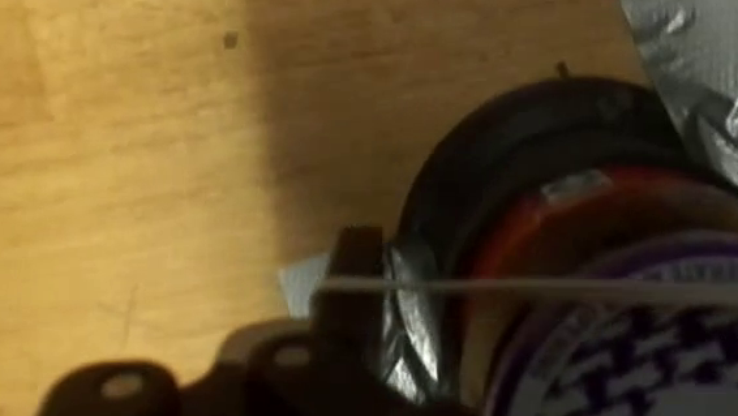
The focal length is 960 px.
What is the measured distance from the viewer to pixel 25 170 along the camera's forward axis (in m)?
0.277

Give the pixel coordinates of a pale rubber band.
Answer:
(600, 290)

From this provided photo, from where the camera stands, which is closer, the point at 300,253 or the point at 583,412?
the point at 583,412

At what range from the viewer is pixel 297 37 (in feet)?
0.861

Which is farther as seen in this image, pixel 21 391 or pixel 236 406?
pixel 21 391

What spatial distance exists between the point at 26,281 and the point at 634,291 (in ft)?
0.656

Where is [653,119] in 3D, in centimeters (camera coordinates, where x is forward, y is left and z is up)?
(25.0, -7.7, 2.4)

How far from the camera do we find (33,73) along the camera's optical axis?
0.889 feet

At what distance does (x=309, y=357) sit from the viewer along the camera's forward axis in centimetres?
11.7

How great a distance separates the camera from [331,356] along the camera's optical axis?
4.63 inches

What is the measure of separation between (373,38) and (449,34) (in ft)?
0.068

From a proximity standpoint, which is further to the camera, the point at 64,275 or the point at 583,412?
the point at 64,275

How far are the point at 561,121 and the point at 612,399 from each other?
118 millimetres

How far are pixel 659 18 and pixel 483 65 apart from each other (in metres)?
0.050

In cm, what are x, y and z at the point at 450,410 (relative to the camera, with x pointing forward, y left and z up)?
(9.8, -0.8, -2.0)

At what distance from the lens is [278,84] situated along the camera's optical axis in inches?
10.46

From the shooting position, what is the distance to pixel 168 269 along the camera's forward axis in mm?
279

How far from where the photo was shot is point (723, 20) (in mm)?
251
